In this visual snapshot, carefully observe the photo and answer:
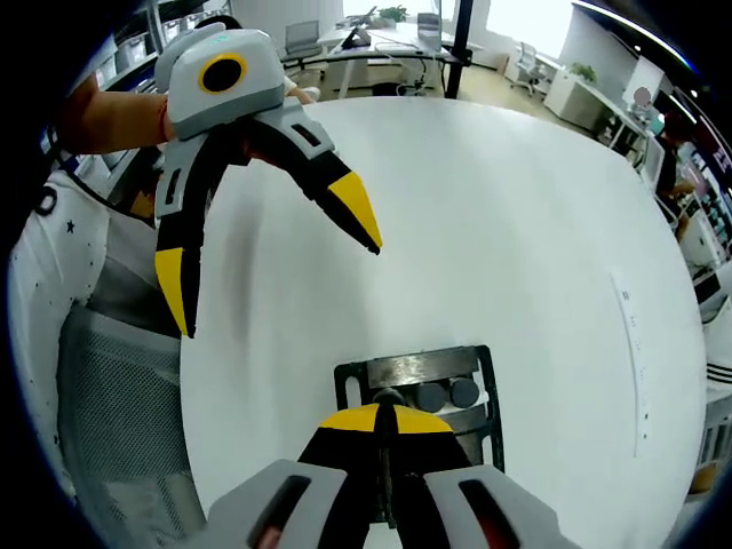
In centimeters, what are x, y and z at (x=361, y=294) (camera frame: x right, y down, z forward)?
(-1.5, 0.6, 22.4)

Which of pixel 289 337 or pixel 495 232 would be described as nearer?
pixel 289 337

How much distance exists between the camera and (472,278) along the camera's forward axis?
0.23 metres

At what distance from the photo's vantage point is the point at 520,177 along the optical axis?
298mm

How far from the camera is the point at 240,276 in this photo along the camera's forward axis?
23.3cm

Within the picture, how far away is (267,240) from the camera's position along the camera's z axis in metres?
0.25

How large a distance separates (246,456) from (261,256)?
0.21 m

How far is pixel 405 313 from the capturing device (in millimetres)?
217

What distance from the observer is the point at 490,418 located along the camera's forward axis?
175mm

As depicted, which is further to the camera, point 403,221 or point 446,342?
point 403,221

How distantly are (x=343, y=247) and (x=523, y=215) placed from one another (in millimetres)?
233

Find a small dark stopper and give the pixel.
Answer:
[389,398]

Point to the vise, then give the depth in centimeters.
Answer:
[412,368], 15.7 centimeters

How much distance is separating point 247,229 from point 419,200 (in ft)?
0.69

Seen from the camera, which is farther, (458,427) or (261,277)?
(261,277)

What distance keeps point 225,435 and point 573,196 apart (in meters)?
0.58

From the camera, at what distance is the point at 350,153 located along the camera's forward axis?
30.8cm

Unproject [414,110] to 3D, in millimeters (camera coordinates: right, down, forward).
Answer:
(71, -342, 370)

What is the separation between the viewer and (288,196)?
0.905 ft
